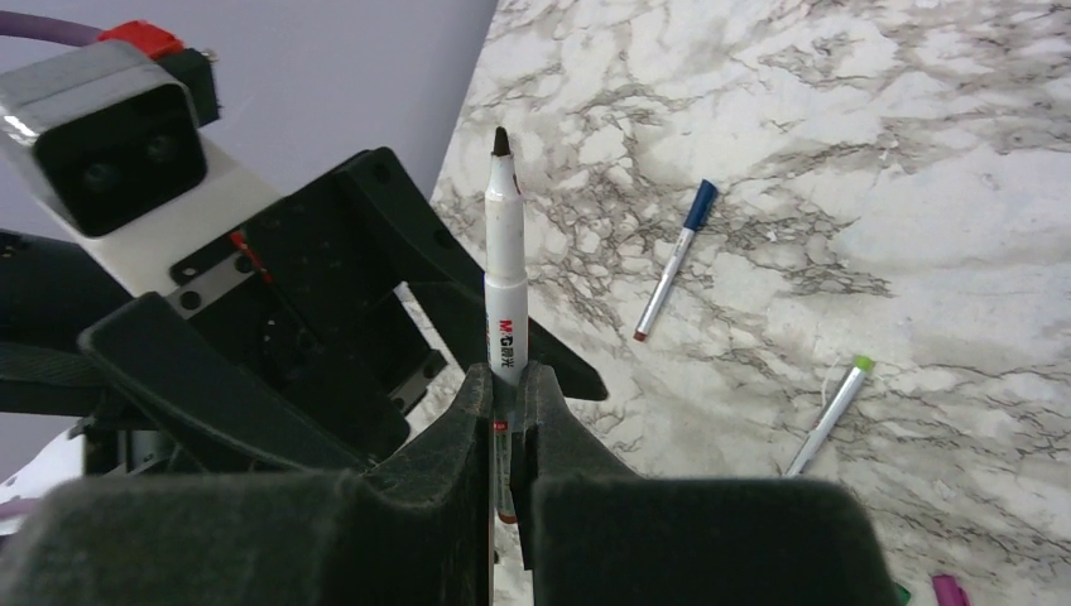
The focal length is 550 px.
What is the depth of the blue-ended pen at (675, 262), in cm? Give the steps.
Actual size: about 14.0 cm
Endpoints: (640, 341), (711, 184)
Apparent size = sqrt((711 - 640)^2 + (341 - 184)^2) = 172 px
Depth = focal length * actual size / apparent size = 550 * 14.0 / 172 = 44.8 cm
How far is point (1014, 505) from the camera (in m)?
0.29
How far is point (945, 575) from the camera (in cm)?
29.9
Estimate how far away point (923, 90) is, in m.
0.35
